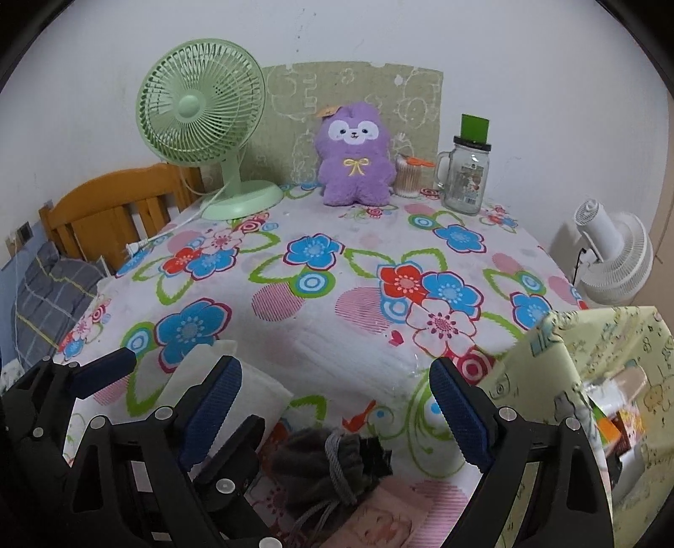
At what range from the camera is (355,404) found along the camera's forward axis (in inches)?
6.84

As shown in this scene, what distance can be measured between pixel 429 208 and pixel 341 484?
447 mm

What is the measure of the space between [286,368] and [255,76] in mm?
377

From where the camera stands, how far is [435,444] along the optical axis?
145mm

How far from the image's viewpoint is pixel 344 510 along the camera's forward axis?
10.5 centimetres

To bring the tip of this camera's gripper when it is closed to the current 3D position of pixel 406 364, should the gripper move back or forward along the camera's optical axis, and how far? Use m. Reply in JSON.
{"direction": "forward", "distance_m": 0.068}

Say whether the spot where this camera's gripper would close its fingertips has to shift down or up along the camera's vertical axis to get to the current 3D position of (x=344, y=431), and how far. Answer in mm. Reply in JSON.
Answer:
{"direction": "down", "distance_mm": 60}

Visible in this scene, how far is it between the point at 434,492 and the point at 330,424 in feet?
0.28

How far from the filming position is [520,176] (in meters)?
0.48

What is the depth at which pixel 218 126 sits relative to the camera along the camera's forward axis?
0.967 ft

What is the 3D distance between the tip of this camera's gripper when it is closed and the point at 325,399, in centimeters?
6.5

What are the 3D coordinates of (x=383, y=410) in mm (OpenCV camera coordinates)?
(35, 86, 168)

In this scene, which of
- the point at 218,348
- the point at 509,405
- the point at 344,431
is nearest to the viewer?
the point at 509,405

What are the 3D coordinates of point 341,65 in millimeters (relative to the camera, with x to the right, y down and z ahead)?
(12, -454, 383)

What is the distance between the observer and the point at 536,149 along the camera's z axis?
42.7cm

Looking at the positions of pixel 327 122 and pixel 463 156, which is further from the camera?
pixel 327 122

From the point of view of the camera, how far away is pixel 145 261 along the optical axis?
32.5 cm

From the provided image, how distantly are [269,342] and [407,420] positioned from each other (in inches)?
5.11

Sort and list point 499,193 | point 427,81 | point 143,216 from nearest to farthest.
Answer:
point 427,81 → point 499,193 → point 143,216

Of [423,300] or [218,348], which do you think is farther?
[423,300]

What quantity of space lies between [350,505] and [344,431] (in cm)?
5.7

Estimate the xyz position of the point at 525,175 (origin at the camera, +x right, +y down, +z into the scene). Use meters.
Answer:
(0.480, -0.286, 0.479)

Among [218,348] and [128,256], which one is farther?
[128,256]

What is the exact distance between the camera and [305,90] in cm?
42.3

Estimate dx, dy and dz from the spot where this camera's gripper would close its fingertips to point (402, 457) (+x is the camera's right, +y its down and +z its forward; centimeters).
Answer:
(4.3, 7.3, 1.1)

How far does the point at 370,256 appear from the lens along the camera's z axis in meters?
0.32
